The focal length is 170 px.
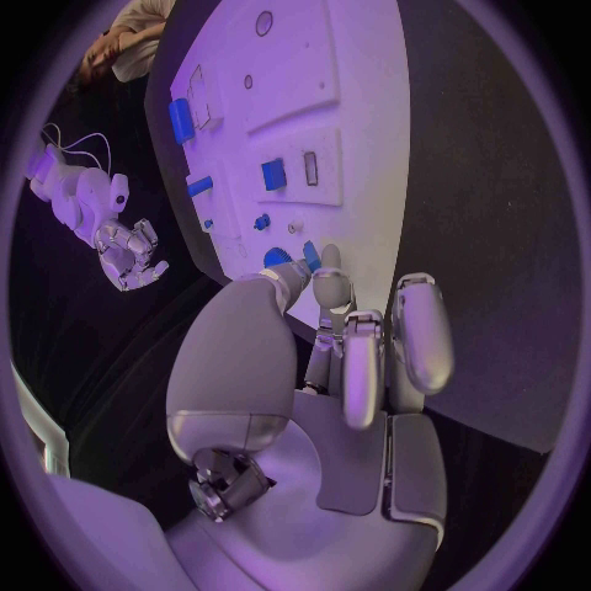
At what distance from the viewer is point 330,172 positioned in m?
0.126

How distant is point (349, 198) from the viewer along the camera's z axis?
132 mm

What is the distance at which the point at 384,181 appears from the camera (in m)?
0.106

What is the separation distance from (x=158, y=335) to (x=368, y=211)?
1.227 metres

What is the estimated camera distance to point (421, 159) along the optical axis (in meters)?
0.082

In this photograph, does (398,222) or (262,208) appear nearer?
(398,222)

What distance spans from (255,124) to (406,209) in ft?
0.512

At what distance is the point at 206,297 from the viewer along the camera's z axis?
39.36 inches

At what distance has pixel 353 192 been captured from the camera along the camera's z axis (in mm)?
126

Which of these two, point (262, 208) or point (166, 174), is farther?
point (166, 174)

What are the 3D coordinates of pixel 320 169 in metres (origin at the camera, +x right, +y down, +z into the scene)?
(0.019, -0.088, 0.130)

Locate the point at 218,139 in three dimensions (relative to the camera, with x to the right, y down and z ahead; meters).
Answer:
(-0.110, -0.174, 0.180)

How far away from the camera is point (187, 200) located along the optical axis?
13.78 inches

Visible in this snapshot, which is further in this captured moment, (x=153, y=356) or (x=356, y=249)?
(x=153, y=356)

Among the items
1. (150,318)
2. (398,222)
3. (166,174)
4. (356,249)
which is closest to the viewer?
(398,222)

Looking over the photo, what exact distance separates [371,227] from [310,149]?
0.246 ft

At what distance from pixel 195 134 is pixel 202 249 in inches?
11.86

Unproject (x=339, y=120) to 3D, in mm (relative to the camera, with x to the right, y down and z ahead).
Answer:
(31, -107, 99)

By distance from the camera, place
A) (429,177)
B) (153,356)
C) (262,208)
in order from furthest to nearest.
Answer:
(153,356) > (262,208) > (429,177)

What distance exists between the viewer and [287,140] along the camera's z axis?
13.1 cm

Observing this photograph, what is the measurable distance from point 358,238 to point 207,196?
263 millimetres

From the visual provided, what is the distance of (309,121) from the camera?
11.1cm

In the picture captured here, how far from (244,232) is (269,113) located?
0.165 m
